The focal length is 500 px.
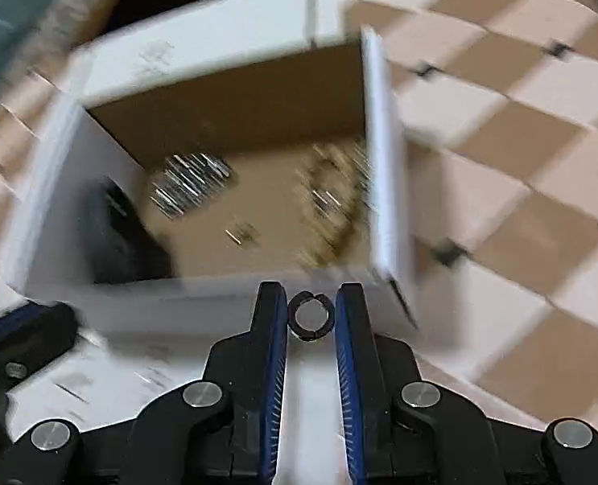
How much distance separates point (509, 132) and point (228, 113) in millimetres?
152

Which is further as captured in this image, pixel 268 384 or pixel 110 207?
pixel 110 207

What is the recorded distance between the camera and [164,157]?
302mm

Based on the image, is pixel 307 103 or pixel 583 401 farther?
pixel 307 103

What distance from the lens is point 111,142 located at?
0.286 meters

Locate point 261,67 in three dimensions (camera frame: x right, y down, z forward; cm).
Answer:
(-1.9, -8.5, 23.2)

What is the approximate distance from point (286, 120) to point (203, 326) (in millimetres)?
119

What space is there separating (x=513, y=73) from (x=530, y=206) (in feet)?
0.288

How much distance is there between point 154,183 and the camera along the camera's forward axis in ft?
1.007

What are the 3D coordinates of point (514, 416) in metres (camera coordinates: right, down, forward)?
(0.087, 0.074, 0.182)

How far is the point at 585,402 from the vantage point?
0.567 feet

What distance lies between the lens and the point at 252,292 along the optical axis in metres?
0.174

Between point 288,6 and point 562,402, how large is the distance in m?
0.324

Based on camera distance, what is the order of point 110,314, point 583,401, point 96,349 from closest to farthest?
point 583,401 → point 110,314 → point 96,349

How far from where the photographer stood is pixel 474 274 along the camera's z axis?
215 mm

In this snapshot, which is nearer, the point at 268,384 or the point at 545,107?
the point at 268,384

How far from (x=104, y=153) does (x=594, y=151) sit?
0.901ft

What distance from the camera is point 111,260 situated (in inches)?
9.01

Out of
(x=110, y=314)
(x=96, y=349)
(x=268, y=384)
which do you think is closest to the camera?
(x=268, y=384)

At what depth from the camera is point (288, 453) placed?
0.209m

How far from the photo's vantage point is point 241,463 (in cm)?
7.1

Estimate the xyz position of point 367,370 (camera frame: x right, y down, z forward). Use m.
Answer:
(0.012, 0.024, 0.088)

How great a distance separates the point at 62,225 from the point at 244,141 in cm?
11.5
